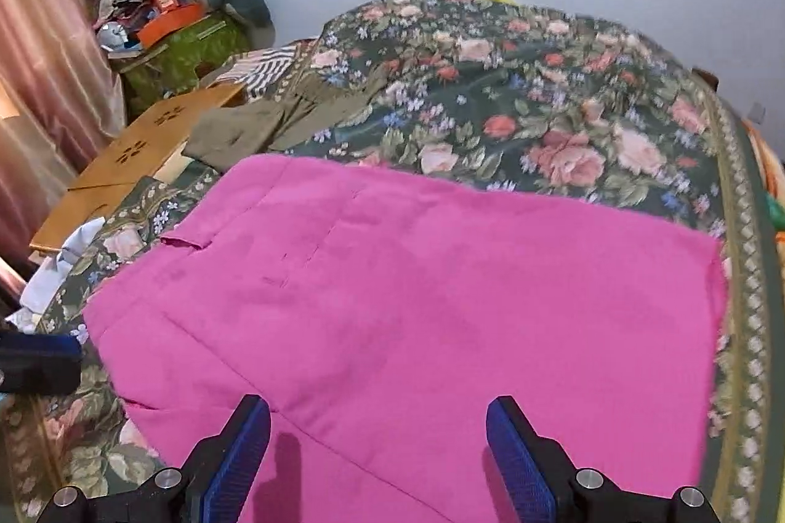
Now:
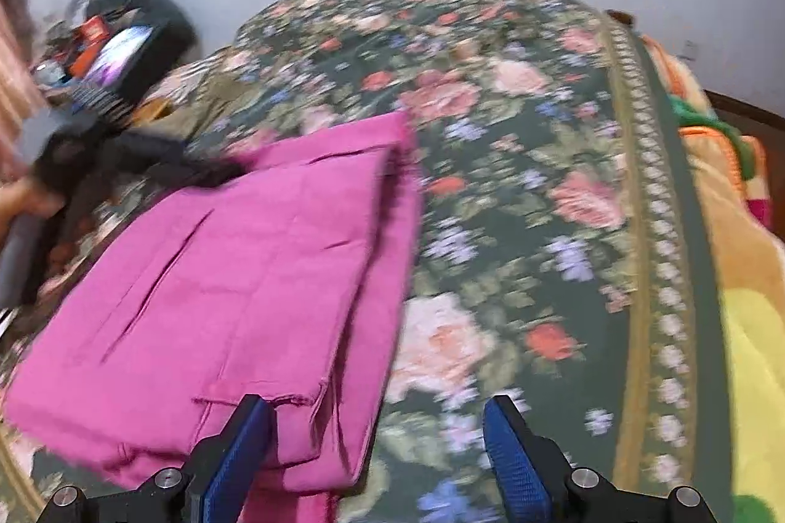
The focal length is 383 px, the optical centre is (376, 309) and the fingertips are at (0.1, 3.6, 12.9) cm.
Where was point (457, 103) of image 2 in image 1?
[583, 171]
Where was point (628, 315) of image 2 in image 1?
[722, 438]
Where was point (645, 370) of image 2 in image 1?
[725, 489]
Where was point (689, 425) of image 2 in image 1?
out of view
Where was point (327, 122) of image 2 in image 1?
[447, 164]
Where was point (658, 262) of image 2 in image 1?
[749, 383]
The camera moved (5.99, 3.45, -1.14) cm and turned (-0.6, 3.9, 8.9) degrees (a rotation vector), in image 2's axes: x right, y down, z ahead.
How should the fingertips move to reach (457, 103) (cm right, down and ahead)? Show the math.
Same point in image 1: (583, 171)
Lens distortion: too large to triangulate
Depth by eye: about 27.0 cm
Right of the camera: about 6.5 cm
Down from the camera: about -16.5 cm
Offset = (right, down, depth) - fingertips = (6.5, -16.5, 27.0) - (0.1, 3.6, 12.9) = (6.4, -20.1, 14.1) cm
If I closed now, would that point be between the fingertips? no
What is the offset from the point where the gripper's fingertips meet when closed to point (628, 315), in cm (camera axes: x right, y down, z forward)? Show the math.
Same point in image 1: (722, 438)
Lens distortion: too large to triangulate
Depth by eye: about 15.1 cm
Right of the camera: about 11.9 cm
Down from the camera: about 0.3 cm
Offset = (right, down, depth) - fingertips = (11.9, 0.3, 15.1) - (0.1, 3.6, 12.9) = (11.8, -3.3, 2.2) cm
If I closed now, would that point be between the fingertips? no
